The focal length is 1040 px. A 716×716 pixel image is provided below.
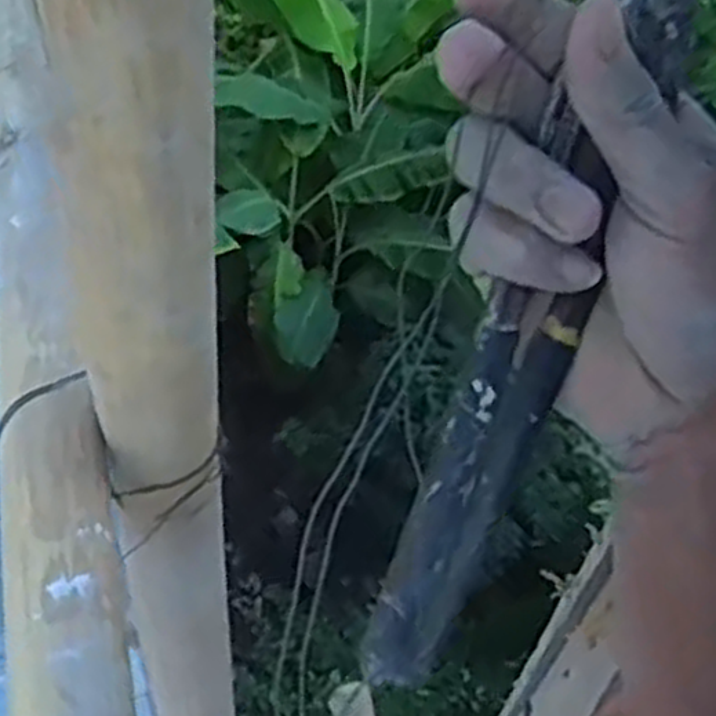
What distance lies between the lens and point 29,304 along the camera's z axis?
1.738 feet

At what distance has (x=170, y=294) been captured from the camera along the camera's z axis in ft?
1.307

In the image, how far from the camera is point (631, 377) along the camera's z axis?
280 millimetres

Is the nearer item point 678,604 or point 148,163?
point 678,604

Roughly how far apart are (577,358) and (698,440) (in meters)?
0.038

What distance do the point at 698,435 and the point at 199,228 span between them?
19.2cm

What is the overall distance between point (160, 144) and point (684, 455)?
0.189 m

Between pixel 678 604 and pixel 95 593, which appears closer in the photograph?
pixel 678 604

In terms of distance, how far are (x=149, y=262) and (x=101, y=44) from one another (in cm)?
9.7

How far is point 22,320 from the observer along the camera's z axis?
529 millimetres

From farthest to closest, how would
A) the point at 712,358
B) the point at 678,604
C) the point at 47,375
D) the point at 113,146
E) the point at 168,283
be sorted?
the point at 47,375, the point at 168,283, the point at 113,146, the point at 678,604, the point at 712,358

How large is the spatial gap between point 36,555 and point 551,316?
10.47 inches

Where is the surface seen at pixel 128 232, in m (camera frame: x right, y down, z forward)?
(-0.082, -0.045, 0.370)

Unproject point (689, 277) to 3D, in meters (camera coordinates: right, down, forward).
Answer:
(0.080, -0.019, 0.255)

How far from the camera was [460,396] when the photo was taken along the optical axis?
278 mm

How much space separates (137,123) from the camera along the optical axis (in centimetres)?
33.1

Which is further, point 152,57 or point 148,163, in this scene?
point 148,163

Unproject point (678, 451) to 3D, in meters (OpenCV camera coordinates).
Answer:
(0.086, 0.025, 0.284)

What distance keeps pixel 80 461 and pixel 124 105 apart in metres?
0.210

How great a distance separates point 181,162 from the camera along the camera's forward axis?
13.69 inches

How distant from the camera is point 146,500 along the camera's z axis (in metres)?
0.527

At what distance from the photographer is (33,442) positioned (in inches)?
18.73

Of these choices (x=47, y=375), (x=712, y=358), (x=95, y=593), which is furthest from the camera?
(x=47, y=375)
